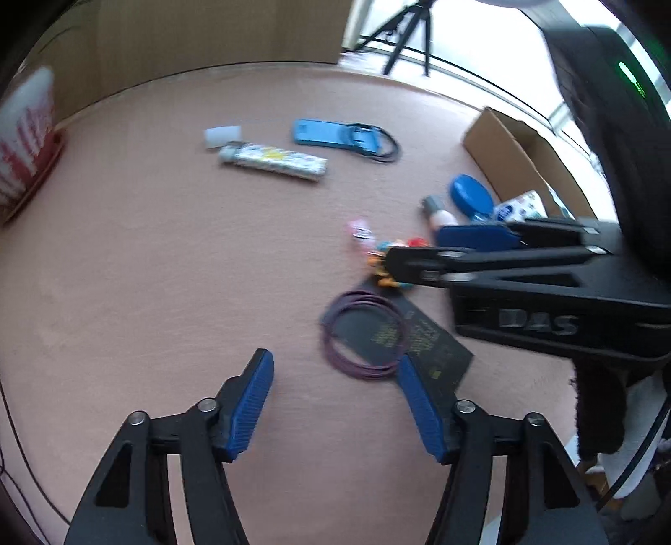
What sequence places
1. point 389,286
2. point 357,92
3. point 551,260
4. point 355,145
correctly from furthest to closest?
point 357,92 → point 355,145 → point 389,286 → point 551,260

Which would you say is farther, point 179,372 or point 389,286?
point 389,286

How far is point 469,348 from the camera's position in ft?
0.539

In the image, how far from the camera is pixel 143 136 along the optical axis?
0.166 meters

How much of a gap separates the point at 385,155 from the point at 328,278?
5.48 inches

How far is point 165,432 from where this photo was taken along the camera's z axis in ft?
0.202

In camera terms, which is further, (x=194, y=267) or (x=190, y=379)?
(x=194, y=267)

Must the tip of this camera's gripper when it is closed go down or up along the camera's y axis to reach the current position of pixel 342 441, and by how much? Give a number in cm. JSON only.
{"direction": "down", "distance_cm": 5.2}

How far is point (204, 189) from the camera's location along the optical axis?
16.0 centimetres

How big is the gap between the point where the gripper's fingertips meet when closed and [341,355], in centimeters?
1.3

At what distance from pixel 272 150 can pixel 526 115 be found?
2.901ft

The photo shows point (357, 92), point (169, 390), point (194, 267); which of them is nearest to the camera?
point (169, 390)

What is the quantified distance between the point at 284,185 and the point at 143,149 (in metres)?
0.149

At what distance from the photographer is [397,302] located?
0.162m

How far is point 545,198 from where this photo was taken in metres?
0.182

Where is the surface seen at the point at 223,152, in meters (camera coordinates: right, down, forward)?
(-0.087, -0.102, 0.165)

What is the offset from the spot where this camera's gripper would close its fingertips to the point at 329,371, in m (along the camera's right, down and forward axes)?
(-0.004, 0.013, 0.008)

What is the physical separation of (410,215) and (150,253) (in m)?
0.192

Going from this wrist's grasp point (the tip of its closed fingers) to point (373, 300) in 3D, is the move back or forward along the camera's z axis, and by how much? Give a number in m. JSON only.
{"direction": "forward", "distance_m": 0.028}

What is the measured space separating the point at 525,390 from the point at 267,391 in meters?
0.205

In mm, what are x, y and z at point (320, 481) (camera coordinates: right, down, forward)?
(-9, 109, 113)

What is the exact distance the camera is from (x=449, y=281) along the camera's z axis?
0.251 ft

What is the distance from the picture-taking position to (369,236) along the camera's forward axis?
174 millimetres

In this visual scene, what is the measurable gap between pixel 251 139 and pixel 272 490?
25.5 centimetres

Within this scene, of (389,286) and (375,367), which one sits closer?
(375,367)

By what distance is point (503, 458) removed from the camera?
13.7cm

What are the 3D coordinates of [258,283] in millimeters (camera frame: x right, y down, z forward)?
(-46, -1, 147)
